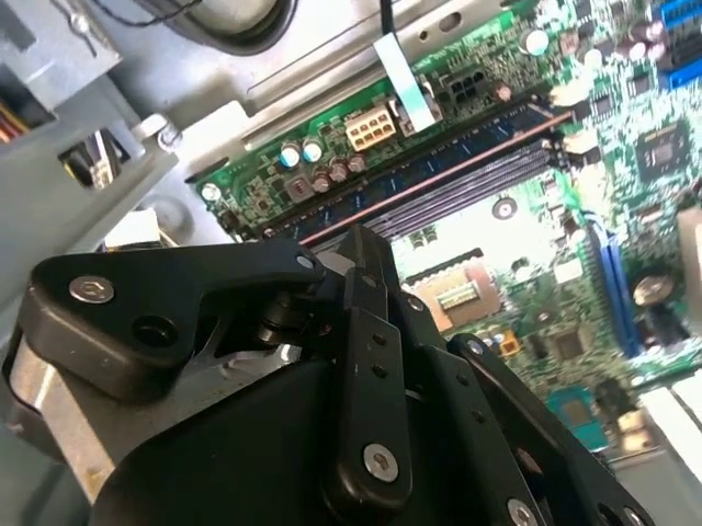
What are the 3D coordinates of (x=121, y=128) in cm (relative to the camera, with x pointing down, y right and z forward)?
(-5.5, -9.4, 17.7)

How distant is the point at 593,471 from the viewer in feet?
0.281

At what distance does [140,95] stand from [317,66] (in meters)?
0.079

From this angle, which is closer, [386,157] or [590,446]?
[386,157]

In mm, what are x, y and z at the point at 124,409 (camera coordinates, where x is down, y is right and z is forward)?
(22, -34, 65)

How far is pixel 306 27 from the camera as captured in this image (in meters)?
0.178

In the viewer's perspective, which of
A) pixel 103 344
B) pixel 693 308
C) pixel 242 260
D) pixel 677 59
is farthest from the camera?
pixel 693 308

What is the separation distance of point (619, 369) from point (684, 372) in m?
0.042

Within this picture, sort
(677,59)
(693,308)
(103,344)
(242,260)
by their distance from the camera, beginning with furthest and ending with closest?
1. (693,308)
2. (677,59)
3. (242,260)
4. (103,344)

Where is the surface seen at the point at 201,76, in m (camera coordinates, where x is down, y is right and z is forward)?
(-0.081, -0.065, 0.187)

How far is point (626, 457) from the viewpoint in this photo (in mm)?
252

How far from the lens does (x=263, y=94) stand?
191mm

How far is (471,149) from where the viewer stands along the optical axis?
0.550 ft

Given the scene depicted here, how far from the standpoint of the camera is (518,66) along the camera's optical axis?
0.174 m

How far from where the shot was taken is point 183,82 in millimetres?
188

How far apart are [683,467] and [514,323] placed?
0.389 ft

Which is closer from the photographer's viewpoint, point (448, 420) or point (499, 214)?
point (448, 420)

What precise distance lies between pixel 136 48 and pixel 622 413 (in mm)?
322

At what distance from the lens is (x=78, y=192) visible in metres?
0.138

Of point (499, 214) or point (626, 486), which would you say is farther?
point (626, 486)

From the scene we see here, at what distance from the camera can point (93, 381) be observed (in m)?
0.065

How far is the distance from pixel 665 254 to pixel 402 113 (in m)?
0.162

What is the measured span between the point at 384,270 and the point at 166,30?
137 mm
